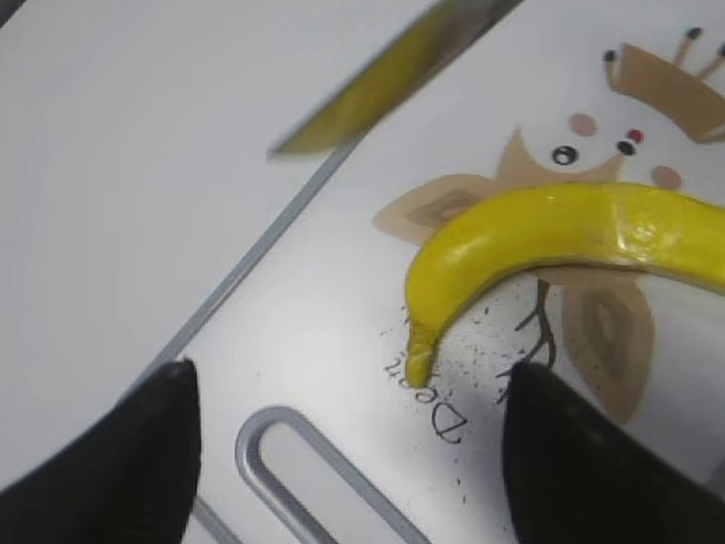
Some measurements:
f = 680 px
The distance from the camera to pixel <176, 56> comes out to 0.369 m.
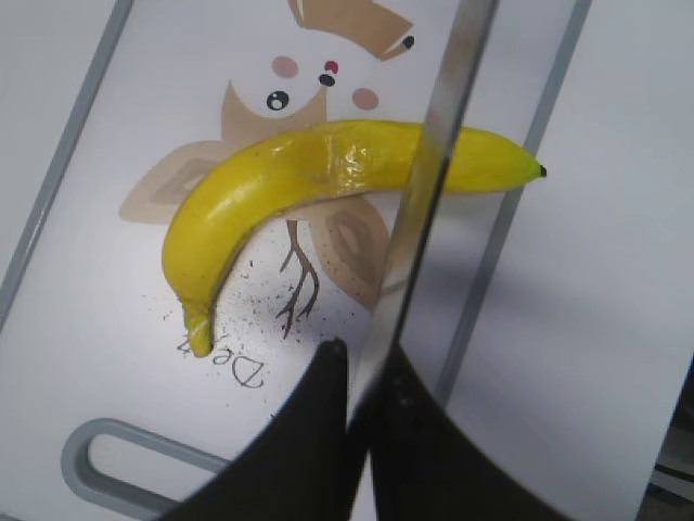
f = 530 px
The distance from the camera to pixel <513, 159> comes out to 0.242 m.
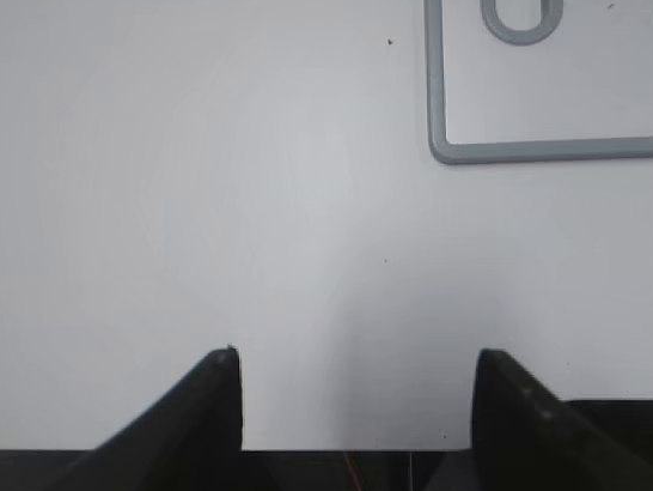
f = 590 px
The distance from the camera to pixel <462, 331> comes out to 0.293 m.
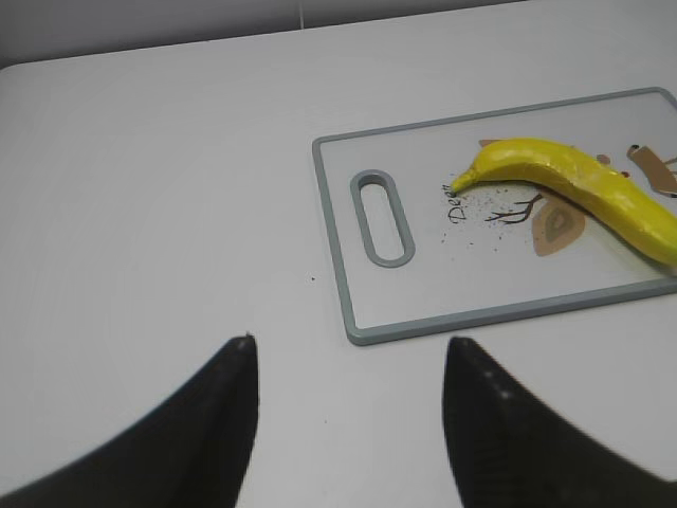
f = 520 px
The distance from the camera to pixel <297, 247> comes out to 0.434 m.
